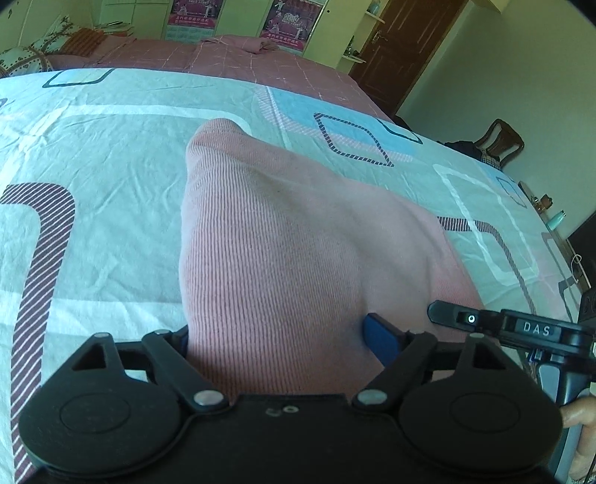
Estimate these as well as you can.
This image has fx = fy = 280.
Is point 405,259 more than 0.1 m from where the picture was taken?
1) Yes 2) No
1)
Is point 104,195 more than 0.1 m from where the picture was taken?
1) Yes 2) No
1)
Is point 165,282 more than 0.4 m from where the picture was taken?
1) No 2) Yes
1)
